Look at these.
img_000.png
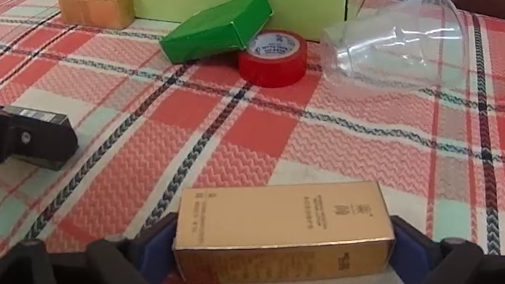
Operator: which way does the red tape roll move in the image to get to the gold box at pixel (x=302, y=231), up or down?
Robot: Down.
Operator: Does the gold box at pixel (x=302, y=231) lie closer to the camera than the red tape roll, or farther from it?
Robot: Closer.
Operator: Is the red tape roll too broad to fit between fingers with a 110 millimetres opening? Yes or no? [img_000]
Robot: No.
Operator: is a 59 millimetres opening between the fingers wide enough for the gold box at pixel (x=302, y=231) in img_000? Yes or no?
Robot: Yes.
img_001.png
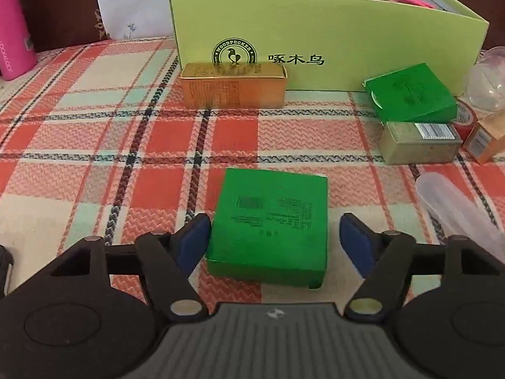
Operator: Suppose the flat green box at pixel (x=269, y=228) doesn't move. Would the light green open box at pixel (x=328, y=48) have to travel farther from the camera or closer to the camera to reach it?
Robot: Closer.
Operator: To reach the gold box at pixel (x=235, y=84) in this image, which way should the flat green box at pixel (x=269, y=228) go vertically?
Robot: Up.
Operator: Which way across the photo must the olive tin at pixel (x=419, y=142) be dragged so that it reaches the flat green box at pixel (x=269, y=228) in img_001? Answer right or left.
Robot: Left.
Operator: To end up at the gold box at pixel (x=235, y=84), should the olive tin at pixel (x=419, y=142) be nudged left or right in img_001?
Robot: Left.
